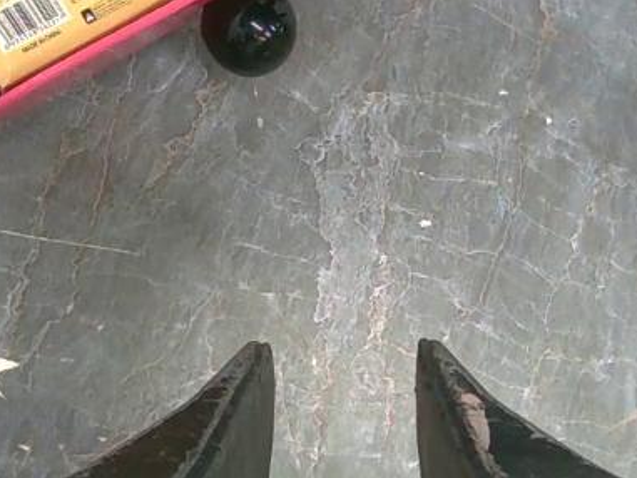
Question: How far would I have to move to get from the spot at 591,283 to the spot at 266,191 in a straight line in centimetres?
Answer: Straight line: 14.3 cm.

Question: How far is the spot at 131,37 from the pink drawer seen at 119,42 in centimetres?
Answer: It's about 0.4 cm.

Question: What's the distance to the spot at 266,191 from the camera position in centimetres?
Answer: Approximately 26.9 cm.

